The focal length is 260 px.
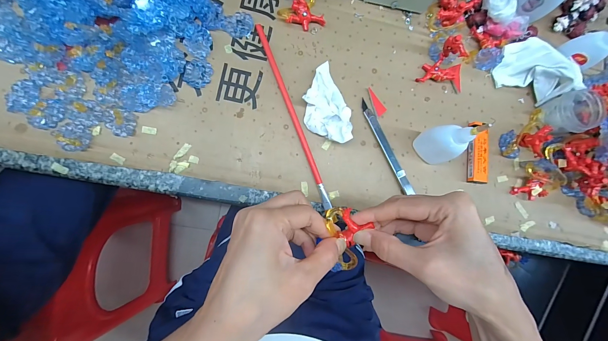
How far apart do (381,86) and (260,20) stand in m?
0.177

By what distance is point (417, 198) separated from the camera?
201mm

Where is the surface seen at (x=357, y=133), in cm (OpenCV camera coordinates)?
(6.8, -4.8, 34.1)

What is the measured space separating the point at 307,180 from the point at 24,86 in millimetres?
329

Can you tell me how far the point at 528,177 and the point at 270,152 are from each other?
0.348m

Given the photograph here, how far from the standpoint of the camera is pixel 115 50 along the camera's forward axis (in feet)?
0.984

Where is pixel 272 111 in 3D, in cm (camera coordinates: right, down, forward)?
(-3.9, -7.3, 32.8)

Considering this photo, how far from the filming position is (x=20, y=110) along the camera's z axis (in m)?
0.287

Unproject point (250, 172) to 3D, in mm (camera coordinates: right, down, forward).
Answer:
(-64, 2, 317)

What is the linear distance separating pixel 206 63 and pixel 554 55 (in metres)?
0.466

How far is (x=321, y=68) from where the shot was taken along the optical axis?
0.327m

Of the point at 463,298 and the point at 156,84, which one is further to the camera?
the point at 156,84

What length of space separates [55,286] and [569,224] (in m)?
0.817

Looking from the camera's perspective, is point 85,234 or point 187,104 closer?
point 187,104

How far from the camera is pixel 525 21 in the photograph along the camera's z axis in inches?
14.20

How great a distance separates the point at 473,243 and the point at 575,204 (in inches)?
12.78

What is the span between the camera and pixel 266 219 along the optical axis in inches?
6.85

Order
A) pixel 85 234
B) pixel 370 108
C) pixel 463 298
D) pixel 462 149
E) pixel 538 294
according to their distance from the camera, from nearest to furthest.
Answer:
1. pixel 463 298
2. pixel 462 149
3. pixel 370 108
4. pixel 85 234
5. pixel 538 294

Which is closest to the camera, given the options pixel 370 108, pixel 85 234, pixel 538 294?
pixel 370 108

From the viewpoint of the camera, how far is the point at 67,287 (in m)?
0.513

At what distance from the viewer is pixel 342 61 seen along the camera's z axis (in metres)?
0.347

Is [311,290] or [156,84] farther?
[156,84]

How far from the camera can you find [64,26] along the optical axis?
0.905 feet
